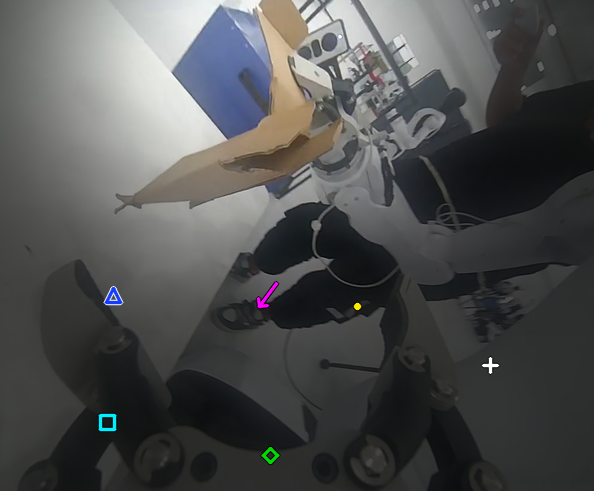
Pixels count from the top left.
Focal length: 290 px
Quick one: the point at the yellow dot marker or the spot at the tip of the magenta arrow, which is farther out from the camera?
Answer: The spot at the tip of the magenta arrow
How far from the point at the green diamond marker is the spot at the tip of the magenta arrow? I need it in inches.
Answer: Approximately 49.6 inches
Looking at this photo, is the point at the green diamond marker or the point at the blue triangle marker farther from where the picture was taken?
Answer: The point at the blue triangle marker
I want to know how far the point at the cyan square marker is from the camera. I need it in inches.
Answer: Approximately 2.3 inches
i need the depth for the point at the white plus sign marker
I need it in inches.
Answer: Approximately 14.2 inches
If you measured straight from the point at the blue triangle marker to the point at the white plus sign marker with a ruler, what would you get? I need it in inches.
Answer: Approximately 18.7 inches
